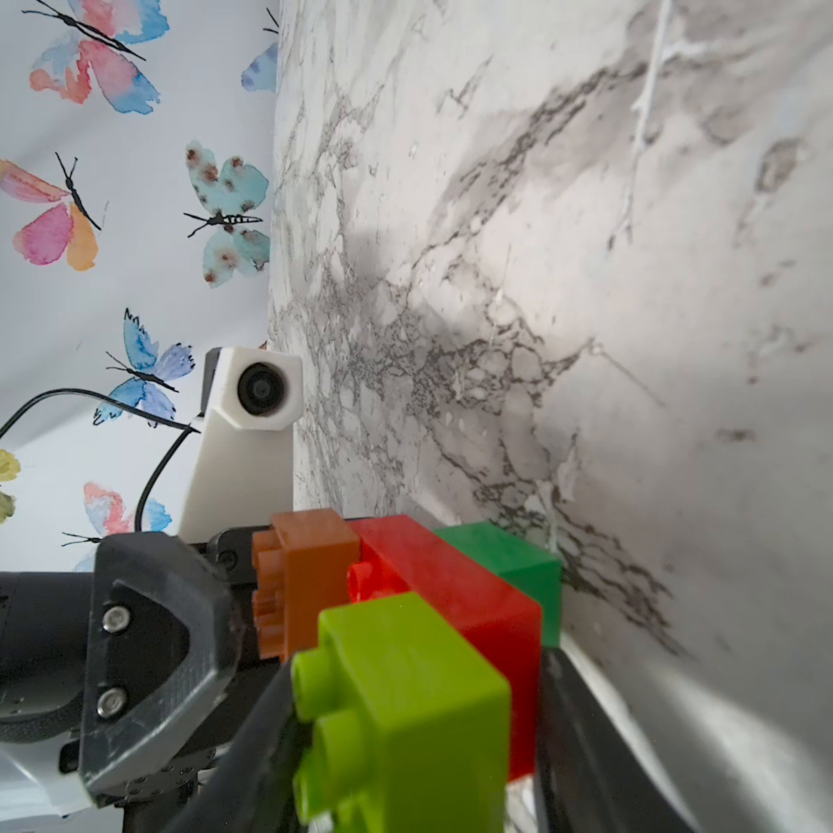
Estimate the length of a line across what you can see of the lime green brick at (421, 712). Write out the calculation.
Real size ≈ 3.2 cm
Edge pixels: (297, 712), (509, 712)
Apparent size = 509 - 297 = 212 px
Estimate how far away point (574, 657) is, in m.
0.106
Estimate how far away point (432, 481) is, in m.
0.170
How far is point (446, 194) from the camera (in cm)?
16.0
